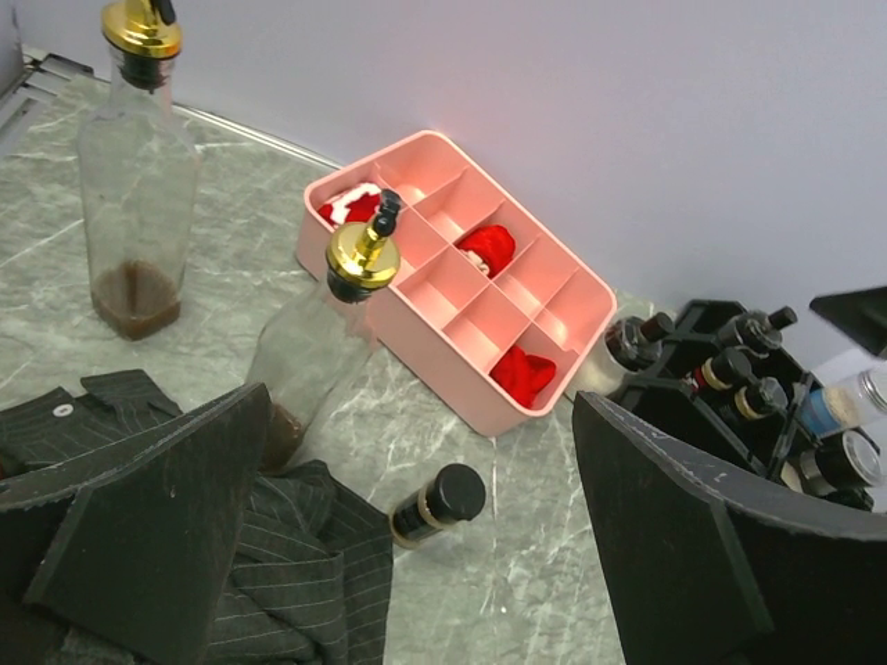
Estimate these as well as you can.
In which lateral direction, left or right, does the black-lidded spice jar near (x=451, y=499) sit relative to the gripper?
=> right
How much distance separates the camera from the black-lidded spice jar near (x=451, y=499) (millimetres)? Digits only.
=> 379
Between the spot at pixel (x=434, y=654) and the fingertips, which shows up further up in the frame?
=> the fingertips
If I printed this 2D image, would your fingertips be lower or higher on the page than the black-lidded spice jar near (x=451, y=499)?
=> higher
